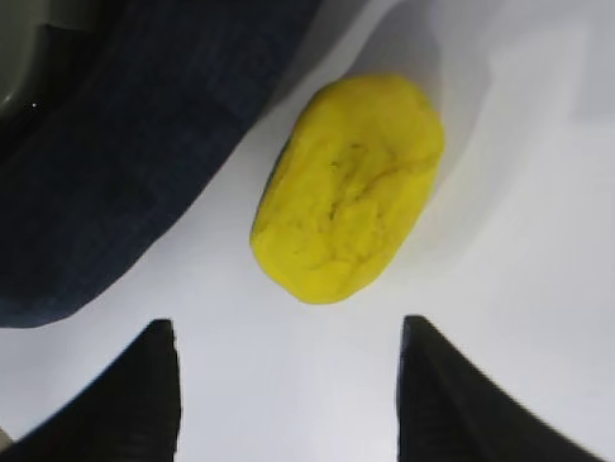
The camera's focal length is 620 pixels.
Q1. Say how far the tool tip is from the lemon. [inches]
A1. 3.4

